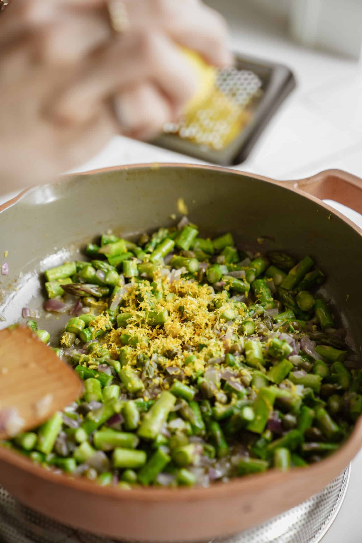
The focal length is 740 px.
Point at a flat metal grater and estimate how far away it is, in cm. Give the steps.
Pixel: (231, 112)
Opposite edges: (182, 152), (285, 67)
Span in the image = sqrt((285 - 182)^2 + (152 - 67)^2) = 134 px
Real span: about 12.0 cm
Depth = focal length * real span / span in the image = 740 * 12.0 / 134 = 66.3 cm
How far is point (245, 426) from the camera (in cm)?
42.4
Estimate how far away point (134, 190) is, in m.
0.508
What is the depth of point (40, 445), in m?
0.409
